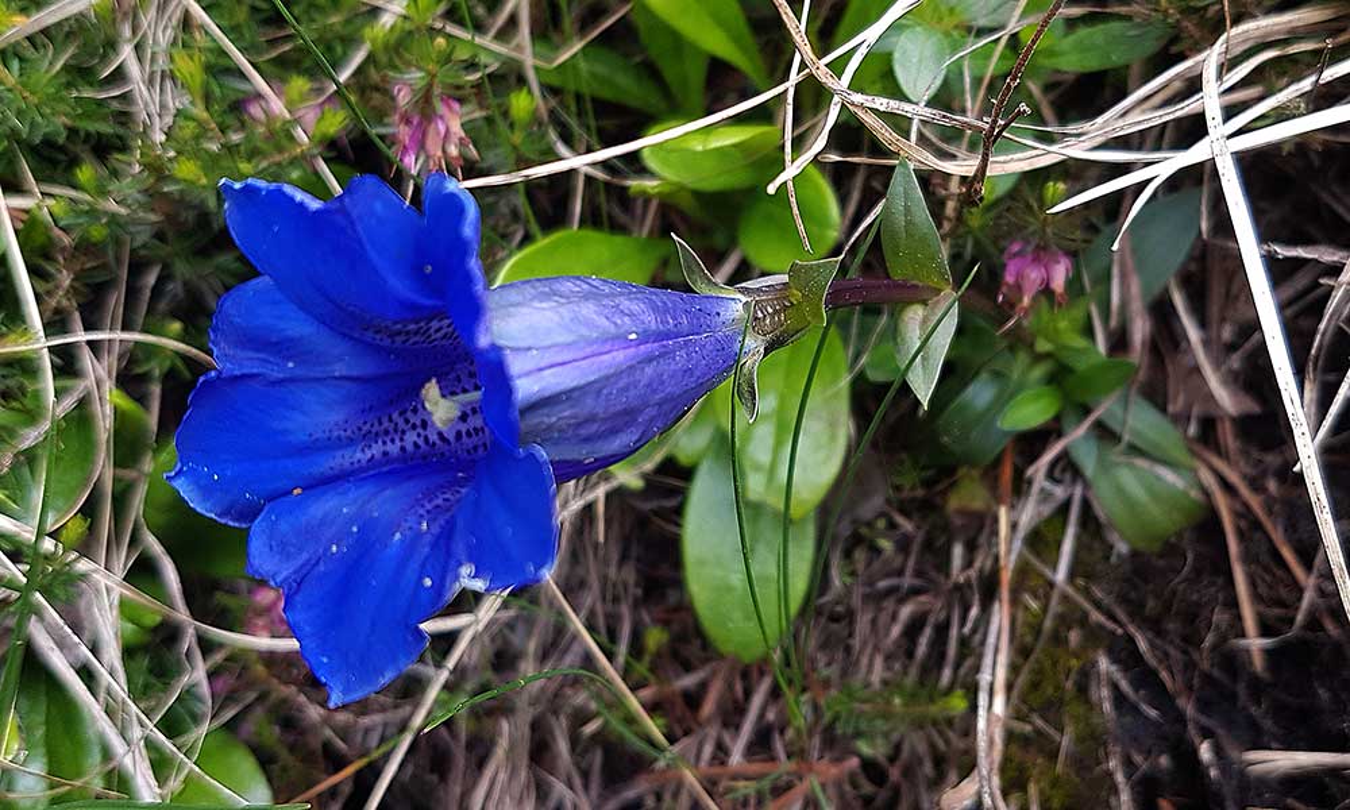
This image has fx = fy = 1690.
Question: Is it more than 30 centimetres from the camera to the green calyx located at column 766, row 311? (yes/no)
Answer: No

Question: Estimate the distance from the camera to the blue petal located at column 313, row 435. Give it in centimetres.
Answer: 16.2 centimetres

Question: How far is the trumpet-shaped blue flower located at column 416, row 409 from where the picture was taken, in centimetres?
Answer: 16.5 centimetres

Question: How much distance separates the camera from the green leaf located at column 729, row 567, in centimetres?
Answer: 19.6 centimetres

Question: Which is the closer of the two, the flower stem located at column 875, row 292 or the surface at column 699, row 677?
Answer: The flower stem located at column 875, row 292

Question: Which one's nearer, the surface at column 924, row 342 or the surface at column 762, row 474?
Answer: The surface at column 924, row 342

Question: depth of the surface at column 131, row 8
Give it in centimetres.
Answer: 19.1 centimetres

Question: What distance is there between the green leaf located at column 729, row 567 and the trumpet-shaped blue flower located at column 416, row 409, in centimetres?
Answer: 4.8 centimetres

